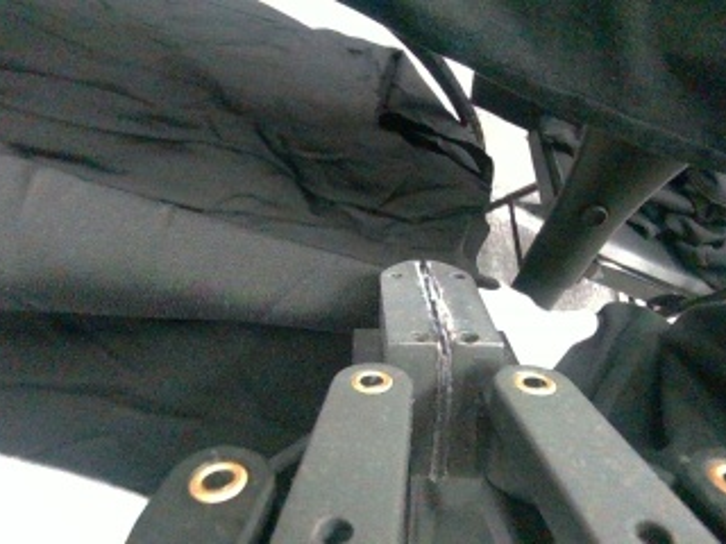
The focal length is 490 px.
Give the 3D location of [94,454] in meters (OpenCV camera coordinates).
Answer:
(-0.075, 0.051, 0.140)

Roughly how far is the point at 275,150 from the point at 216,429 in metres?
0.135

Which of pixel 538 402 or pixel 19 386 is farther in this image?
pixel 19 386

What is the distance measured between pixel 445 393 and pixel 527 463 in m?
0.025

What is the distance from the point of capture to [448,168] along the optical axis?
0.912ft

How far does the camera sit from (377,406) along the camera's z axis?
0.067 m

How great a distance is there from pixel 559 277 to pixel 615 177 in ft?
0.451

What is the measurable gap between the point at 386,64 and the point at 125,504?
0.282 metres

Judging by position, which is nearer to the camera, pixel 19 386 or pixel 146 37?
pixel 19 386

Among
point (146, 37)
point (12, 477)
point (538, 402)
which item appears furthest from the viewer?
point (146, 37)

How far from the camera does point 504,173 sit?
1198 millimetres

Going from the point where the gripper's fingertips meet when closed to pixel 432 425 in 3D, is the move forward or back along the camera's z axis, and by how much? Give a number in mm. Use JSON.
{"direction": "back", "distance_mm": 27}

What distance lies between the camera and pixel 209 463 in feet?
0.190

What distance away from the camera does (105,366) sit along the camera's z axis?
154mm

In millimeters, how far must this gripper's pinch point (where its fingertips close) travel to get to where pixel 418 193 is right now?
151

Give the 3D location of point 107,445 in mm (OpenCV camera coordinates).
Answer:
(-73, 50, 142)

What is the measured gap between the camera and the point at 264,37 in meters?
0.290

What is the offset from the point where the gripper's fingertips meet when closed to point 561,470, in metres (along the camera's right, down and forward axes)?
(0.009, 0.015, -0.059)

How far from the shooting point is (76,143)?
0.644 feet

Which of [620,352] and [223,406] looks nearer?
[223,406]

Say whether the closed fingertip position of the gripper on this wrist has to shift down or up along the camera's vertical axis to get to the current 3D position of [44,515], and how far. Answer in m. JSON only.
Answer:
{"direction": "down", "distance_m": 0.055}

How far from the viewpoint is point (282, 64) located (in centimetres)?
28.0

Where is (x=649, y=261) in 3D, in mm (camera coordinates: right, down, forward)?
(445, -16, 745)

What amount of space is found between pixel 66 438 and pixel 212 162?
0.407 feet

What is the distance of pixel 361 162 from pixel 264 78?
0.073 metres

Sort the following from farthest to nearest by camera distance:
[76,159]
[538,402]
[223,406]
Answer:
[76,159], [223,406], [538,402]

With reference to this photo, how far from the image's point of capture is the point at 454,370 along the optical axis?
83 mm
